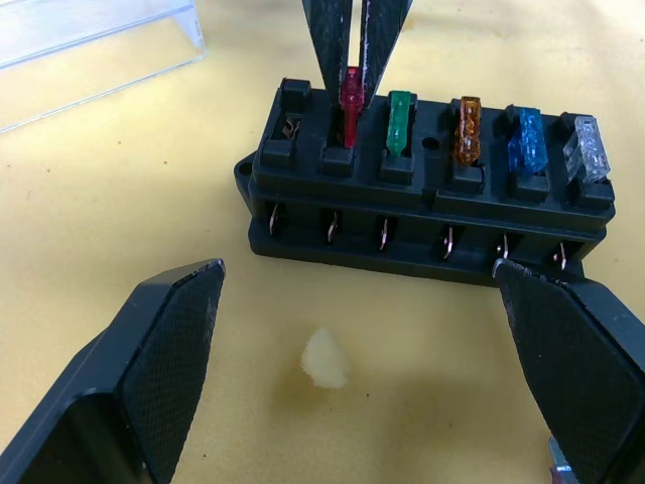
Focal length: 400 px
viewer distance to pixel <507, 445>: 93 mm.
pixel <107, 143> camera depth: 145 mm.
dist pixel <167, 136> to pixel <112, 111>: 28 mm.
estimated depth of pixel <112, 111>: 154 mm.
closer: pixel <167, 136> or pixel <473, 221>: Pixel <473, 221>.
